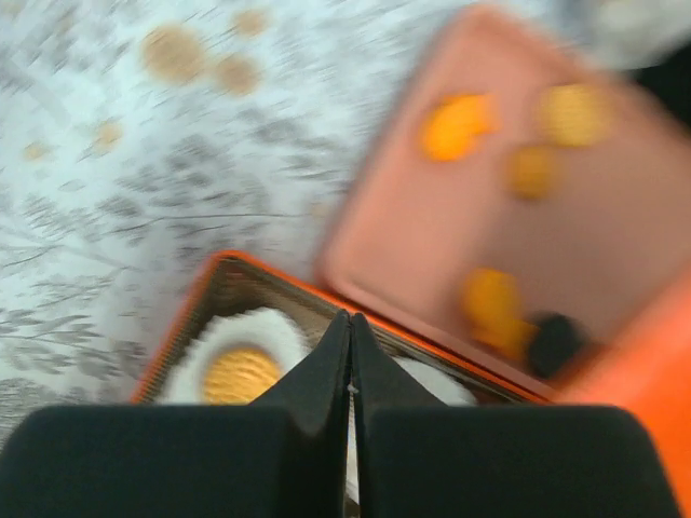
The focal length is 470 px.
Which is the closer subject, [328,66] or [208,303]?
[208,303]

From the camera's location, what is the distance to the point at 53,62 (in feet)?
0.952

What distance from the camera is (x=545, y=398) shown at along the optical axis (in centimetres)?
31.1

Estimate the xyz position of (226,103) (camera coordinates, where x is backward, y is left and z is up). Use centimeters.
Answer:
(-31.1, 7.9, 10.4)

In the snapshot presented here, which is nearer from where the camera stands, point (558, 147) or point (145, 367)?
point (145, 367)

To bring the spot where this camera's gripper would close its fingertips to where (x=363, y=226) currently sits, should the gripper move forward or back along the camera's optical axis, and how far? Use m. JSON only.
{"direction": "forward", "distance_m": 0.156}

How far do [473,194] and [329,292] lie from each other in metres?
0.123

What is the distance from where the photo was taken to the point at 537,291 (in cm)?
33.0

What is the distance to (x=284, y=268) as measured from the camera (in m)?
0.309

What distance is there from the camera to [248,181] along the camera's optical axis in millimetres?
309

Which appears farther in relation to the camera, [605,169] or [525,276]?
[605,169]

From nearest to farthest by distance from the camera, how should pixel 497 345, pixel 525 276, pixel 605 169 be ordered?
pixel 497 345, pixel 525 276, pixel 605 169

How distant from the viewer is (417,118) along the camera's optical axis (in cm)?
31.6

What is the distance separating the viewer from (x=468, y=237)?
1.058ft

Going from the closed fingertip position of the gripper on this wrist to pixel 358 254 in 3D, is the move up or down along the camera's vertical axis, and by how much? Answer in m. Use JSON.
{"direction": "up", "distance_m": 0.023}

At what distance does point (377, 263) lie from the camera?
1.005 ft

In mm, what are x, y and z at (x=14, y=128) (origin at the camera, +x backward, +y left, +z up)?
(-282, 198, 78)

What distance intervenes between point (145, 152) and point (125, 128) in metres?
0.019

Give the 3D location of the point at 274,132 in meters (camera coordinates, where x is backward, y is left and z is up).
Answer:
(-0.316, 0.048, 0.086)

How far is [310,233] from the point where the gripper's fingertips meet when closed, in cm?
17.2

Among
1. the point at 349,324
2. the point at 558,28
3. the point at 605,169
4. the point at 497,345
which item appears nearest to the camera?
the point at 349,324

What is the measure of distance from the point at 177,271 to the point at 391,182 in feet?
0.491

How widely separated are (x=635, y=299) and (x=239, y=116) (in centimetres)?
32.1

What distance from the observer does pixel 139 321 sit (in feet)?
0.940

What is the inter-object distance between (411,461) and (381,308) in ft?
0.865

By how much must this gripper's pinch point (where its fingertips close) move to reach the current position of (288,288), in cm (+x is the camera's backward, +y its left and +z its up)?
(-14.4, 3.8, 0.2)

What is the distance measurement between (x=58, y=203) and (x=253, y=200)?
11.5 cm
